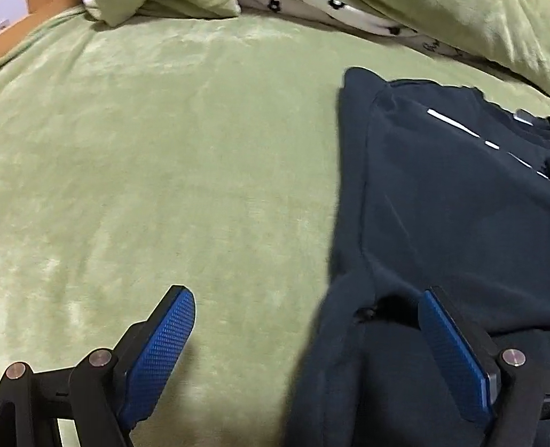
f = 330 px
| the green bed cover at pixel x=125, y=151 / point x=444, y=210 distance | 25.6 cm |
| depth to the green bed cover at pixel x=125, y=151 | 25.1 cm |
| point x=444, y=210 z-depth | 21.7 cm |
